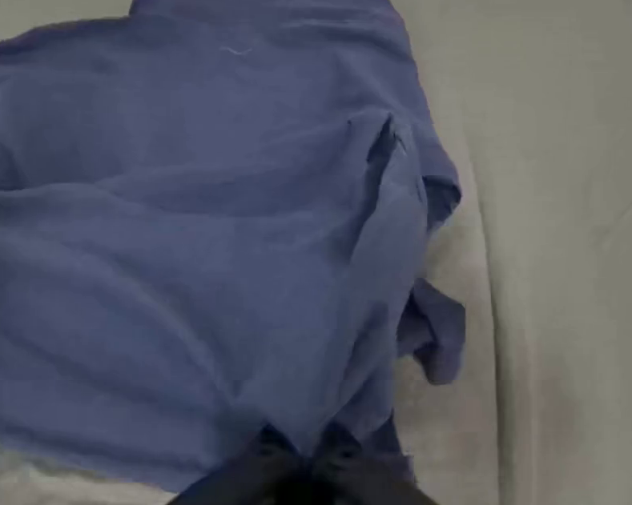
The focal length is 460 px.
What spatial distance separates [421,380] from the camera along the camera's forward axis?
0.571ft

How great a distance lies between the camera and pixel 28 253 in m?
0.207

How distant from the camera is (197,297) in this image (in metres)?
0.191

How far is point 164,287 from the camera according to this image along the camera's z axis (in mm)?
194

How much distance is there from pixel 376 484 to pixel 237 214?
15.4 cm

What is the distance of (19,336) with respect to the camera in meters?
0.191

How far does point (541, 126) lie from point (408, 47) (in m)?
0.101

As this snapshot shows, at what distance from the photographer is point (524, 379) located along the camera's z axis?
0.168m

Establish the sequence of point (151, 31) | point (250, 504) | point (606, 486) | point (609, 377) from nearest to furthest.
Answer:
point (250, 504)
point (606, 486)
point (609, 377)
point (151, 31)

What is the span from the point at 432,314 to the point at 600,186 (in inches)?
4.89

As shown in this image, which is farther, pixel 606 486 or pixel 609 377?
pixel 609 377

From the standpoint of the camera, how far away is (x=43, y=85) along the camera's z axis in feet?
0.931

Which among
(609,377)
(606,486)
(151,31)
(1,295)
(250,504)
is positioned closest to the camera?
(250,504)

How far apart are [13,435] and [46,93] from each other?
0.770 feet

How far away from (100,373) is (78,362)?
0.53 inches

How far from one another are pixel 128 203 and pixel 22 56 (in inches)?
9.15

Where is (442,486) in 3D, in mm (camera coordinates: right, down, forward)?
(47, 87, 152)

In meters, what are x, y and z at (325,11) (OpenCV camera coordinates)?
(0.007, -0.173, 0.299)

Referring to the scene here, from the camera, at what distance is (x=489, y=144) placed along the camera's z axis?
0.233m

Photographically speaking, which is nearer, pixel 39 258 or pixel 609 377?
pixel 609 377

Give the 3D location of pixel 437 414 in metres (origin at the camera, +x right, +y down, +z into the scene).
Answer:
(0.047, 0.063, 0.166)

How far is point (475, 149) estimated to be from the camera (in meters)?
0.232

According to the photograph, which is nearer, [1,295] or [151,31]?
[1,295]
